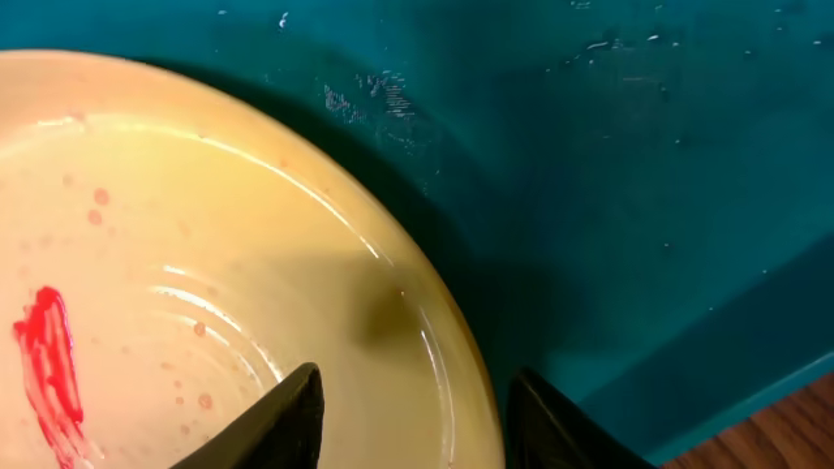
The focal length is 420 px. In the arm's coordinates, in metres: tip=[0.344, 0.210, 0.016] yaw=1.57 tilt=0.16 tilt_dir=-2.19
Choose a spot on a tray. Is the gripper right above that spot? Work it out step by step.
Tray: pixel (626, 196)
Spot straight below the gripper: (418, 359)
Offset right in the image ≈ 0.046 m
Offset up in the image ≈ 0.041 m
Image right, in the arm's axes = (cos(yaw), sin(yaw)) = (cos(1.57), sin(1.57)) = (0.001, 1.000)
Image up, in the arm's axes = (-sin(yaw), cos(yaw)) = (-1.000, 0.001)
Move = offset right × image right + offset up × image up = 0.046 × (0.001, 1.000) + 0.041 × (-1.000, 0.001) = (-0.041, 0.046) m
Goal = tip + move = (0.344, 0.210) + (-0.041, 0.046) = (0.303, 0.256) m
Length of the move = √((-0.041)² + 0.046²) = 0.062 m
Lined up (within 0.02 m)? 0.062 ≥ 0.02, so no
